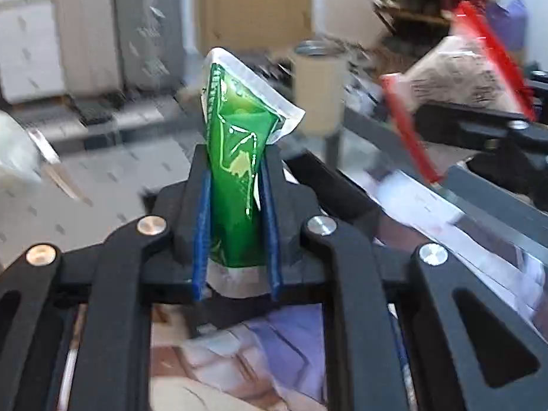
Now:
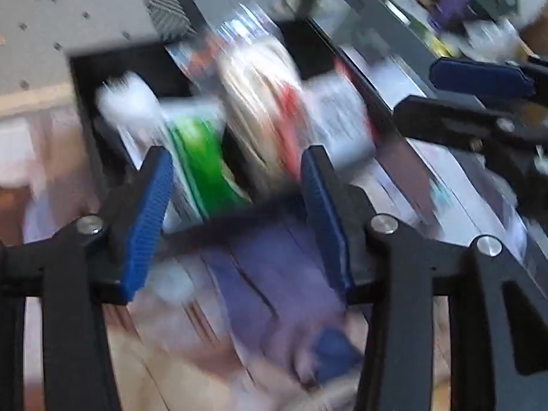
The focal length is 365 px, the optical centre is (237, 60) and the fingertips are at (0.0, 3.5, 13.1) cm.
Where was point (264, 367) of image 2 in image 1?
[299, 400]
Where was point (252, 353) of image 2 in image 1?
[289, 390]
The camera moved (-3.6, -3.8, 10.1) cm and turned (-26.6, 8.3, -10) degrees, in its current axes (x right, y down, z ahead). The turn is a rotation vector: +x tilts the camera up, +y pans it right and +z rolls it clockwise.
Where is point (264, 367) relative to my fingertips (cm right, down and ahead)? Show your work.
Match in image 1: (299, 400)
Lens distortion: too large to triangulate
Depth by eye ≈ 14.9 cm
Right of the camera ≈ 1.5 cm
Down from the camera ≈ 17.2 cm
Offset = (right, down, depth) - fingertips = (1.5, 17.2, 14.9) - (0.0, 3.5, 13.1) = (1.5, 13.7, 1.8) cm
Between the fingers? no
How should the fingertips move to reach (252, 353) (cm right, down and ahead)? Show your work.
Match in image 1: (289, 390)
Lens distortion: too large to triangulate
Depth by eye ≈ 15.5 cm
Right of the camera ≈ 0.9 cm
Down from the camera ≈ 16.4 cm
Offset = (right, down, depth) - fingertips = (0.9, 16.4, 15.5) - (0.0, 3.5, 13.1) = (0.9, 12.9, 2.4) cm
Between the fingers? no
